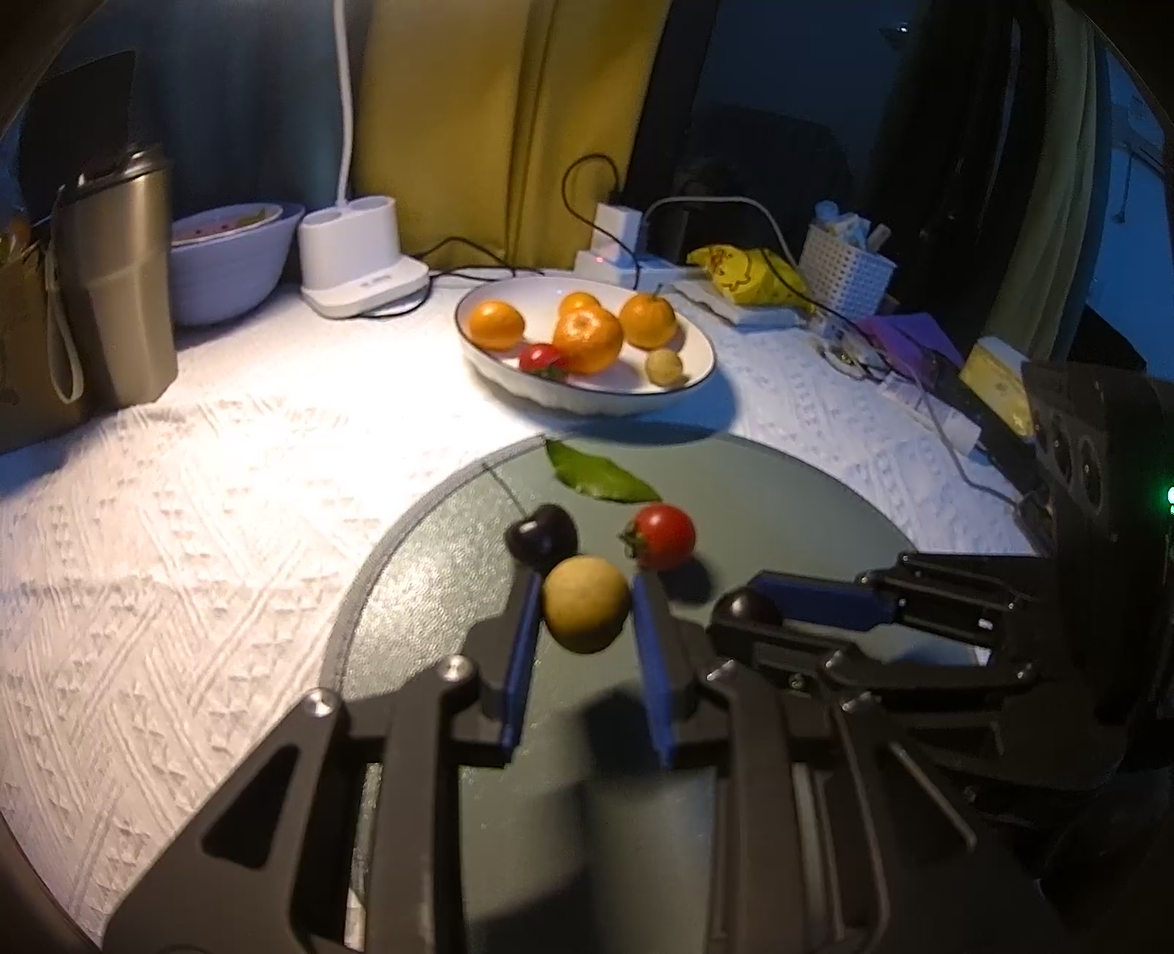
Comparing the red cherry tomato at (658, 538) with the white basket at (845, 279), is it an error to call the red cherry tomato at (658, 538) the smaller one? no
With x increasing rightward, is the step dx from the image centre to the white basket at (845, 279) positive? yes
